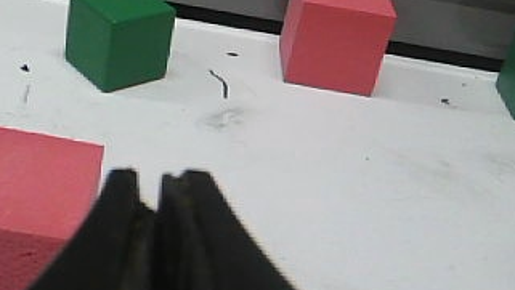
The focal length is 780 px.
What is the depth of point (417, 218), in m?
0.41
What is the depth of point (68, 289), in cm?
8.3
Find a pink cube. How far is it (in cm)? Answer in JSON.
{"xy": [339, 18], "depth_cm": 49.5}
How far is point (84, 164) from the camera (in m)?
0.31
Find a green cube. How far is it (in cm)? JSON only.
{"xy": [119, 23], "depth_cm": 45.7}
